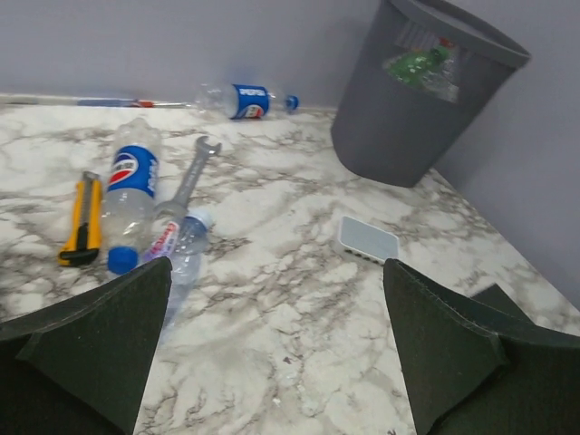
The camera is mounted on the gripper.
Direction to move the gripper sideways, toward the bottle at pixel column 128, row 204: left.
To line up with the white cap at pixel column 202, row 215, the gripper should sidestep left.
